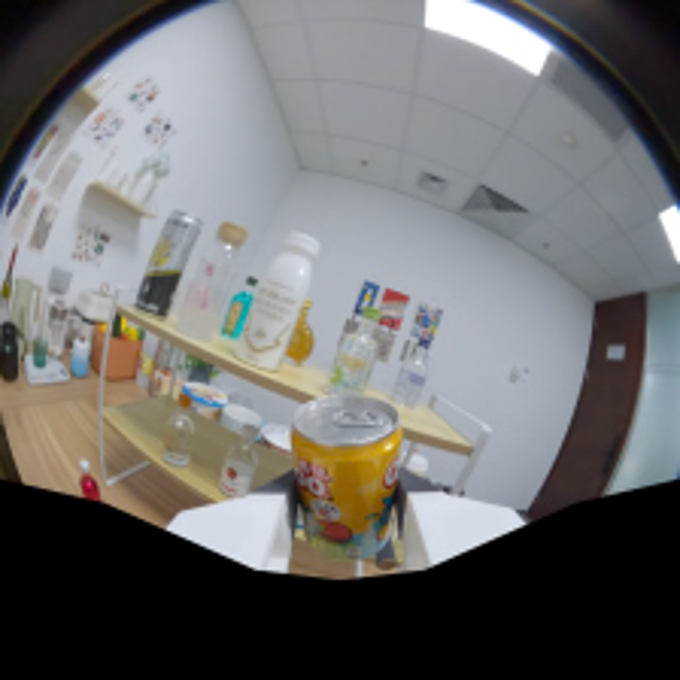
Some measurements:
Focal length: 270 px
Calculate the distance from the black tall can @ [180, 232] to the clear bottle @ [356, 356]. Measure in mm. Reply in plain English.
~270mm
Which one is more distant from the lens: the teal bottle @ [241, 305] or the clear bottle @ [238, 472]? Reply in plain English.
It would be the teal bottle.
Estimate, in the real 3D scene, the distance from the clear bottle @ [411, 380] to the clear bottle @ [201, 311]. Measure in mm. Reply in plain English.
About 280mm, straight-line.
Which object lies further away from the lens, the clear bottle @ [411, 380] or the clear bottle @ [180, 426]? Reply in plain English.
The clear bottle @ [411, 380].
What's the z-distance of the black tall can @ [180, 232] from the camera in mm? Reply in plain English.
Maybe 274mm.
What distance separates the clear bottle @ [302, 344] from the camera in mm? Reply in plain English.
Somewhere near 372mm.
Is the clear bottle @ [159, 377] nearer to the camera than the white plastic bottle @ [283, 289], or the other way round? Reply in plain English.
That's the white plastic bottle.
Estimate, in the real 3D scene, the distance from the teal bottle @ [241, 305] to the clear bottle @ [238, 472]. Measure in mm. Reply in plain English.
~237mm
